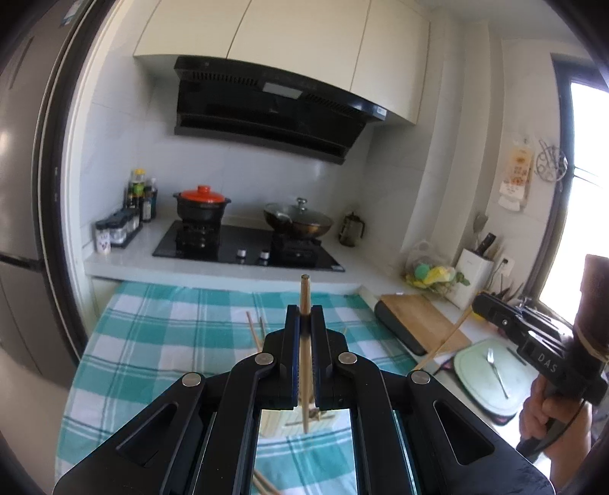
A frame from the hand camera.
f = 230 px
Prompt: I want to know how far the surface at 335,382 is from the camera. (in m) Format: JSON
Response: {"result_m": 0.073}

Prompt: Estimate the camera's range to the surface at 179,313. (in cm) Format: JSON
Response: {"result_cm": 56.6}

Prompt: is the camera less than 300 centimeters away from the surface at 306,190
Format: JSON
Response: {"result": true}

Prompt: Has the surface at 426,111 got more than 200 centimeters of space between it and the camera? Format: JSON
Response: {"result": false}

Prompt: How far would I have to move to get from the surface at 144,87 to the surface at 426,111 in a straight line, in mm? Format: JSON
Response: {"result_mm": 1303}

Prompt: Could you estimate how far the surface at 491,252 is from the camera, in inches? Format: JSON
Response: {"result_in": 31.4}

